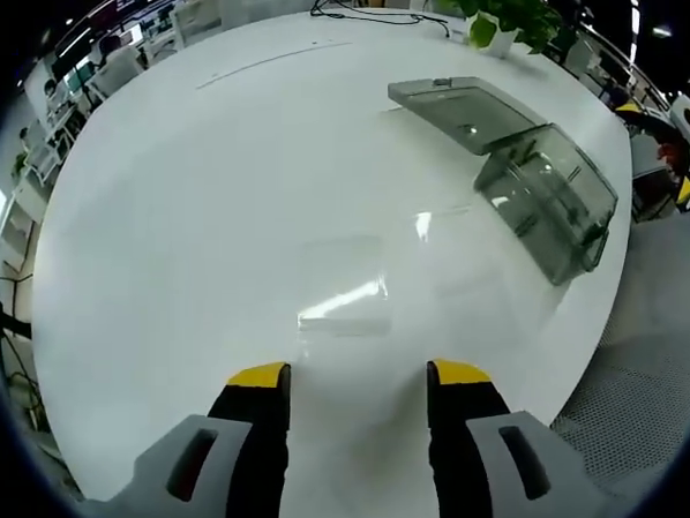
Please report the distance between the lens and the spot at (388, 142). (in millimetres) Digits only.
=> 191
please estimate depth for the box at (547, 195)
(in millimetres) Digits only.
=> 173
Give me the depth of the spot at (545, 172). (in millimetres) Digits only.
=> 187
Check which of the spot at (192, 98) and the spot at (364, 156) is farther from the camera.
=> spot at (192, 98)
How far is the spot at (291, 278) from me, looking through this camera, in millimetres? Digits only.
=> 143
